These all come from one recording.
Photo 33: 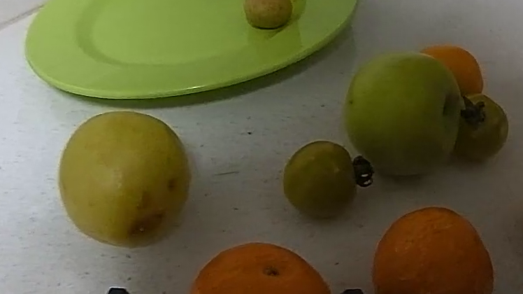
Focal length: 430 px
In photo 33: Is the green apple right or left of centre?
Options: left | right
right
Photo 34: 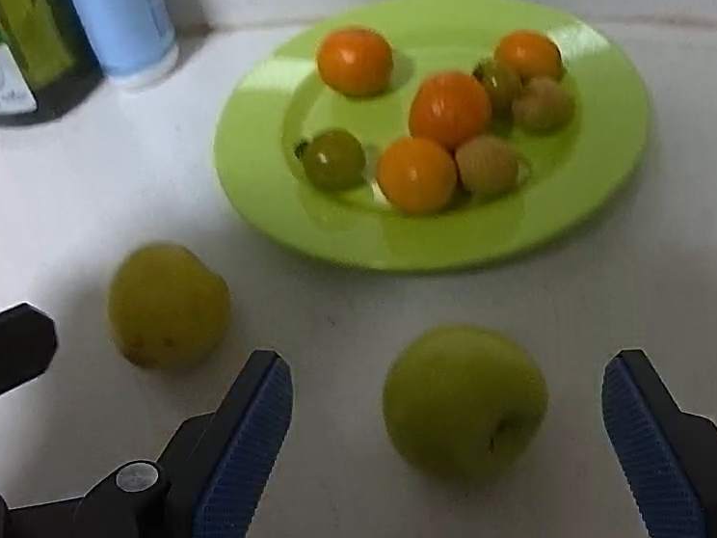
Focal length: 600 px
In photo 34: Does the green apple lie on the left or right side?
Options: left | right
right
